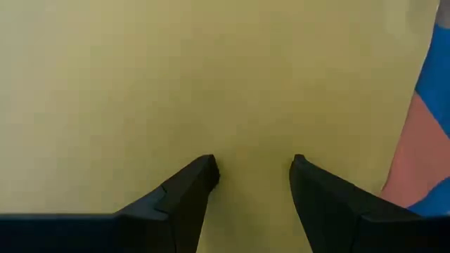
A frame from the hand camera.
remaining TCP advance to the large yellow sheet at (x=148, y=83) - 1.2cm.
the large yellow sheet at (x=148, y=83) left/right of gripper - Left.
